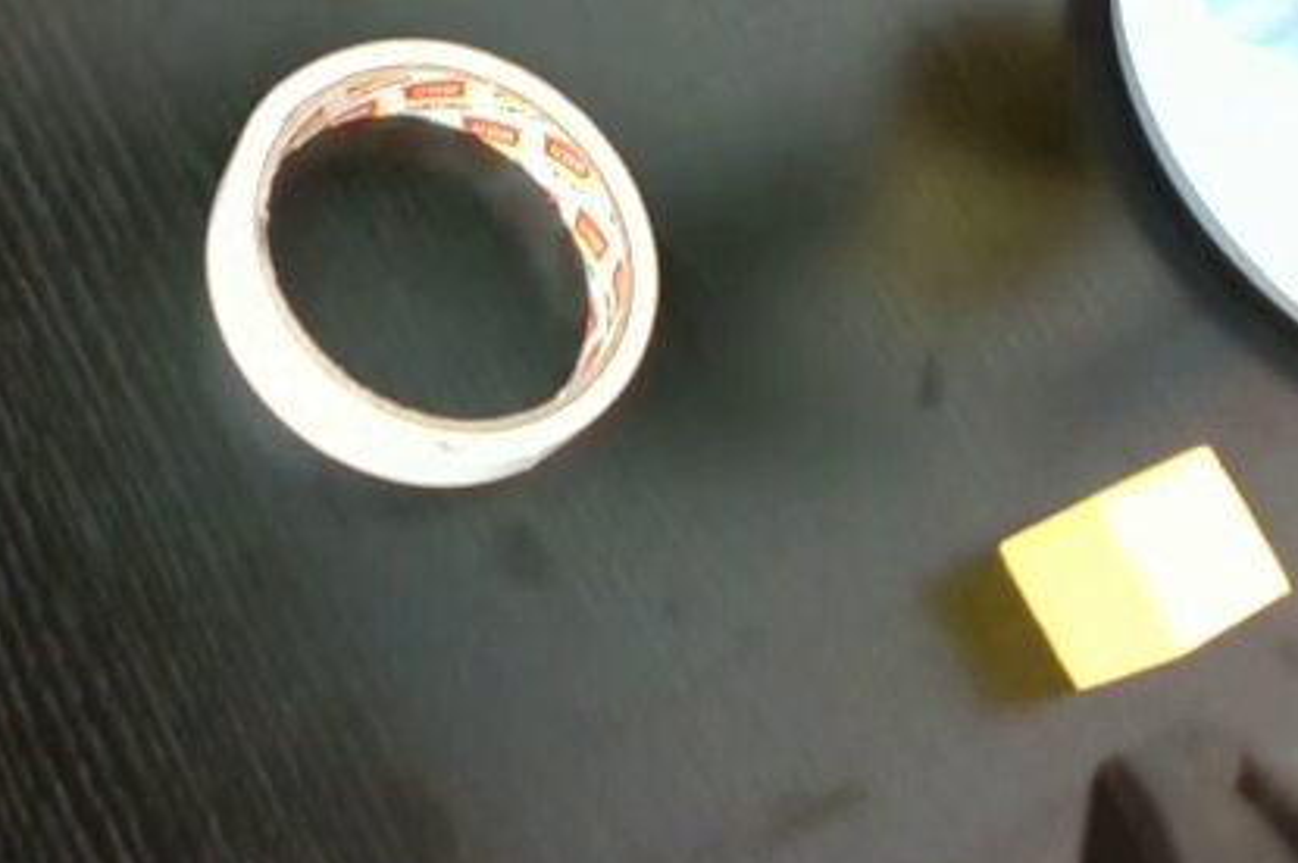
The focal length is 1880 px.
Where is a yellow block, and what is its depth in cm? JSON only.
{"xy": [1155, 564], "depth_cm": 37.4}
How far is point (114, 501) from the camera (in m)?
0.340
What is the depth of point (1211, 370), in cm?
44.4
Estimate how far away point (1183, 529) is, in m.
0.380
